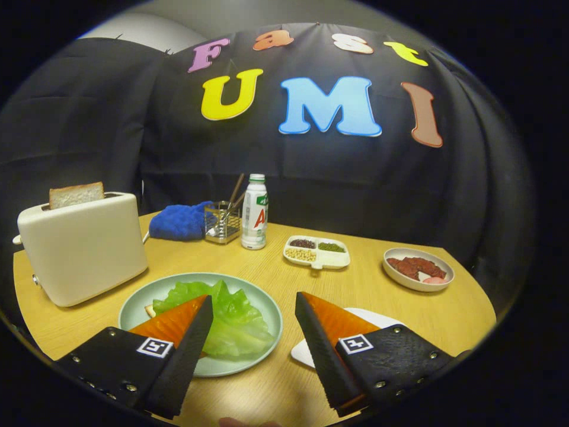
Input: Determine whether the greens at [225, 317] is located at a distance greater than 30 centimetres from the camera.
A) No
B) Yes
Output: A
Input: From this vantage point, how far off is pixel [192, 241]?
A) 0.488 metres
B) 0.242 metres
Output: A
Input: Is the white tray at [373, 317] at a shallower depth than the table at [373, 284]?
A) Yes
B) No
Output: A
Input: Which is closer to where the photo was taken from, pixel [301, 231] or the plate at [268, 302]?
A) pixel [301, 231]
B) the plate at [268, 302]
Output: B
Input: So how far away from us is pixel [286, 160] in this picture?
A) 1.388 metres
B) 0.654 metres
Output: B
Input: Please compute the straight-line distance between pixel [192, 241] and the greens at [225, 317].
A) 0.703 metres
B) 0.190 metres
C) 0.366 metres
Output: C
